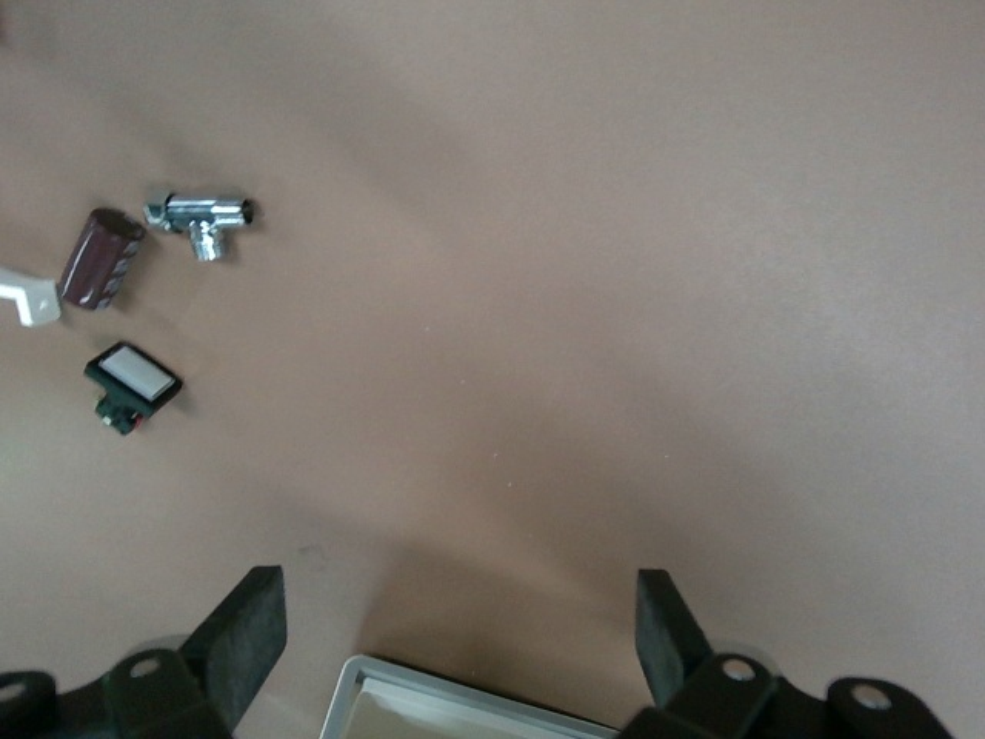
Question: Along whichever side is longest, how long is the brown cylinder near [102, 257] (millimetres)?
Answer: I make the brown cylinder near [102, 257] about 67 millimetres.

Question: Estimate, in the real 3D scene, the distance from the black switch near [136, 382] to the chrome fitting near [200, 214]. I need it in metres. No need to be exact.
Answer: They're about 0.13 metres apart.

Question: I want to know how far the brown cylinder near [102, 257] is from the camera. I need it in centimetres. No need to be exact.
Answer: Around 36 centimetres.

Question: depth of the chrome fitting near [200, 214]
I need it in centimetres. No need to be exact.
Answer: It's 35 centimetres away.

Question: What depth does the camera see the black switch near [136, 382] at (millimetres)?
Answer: 392 millimetres, roughly.

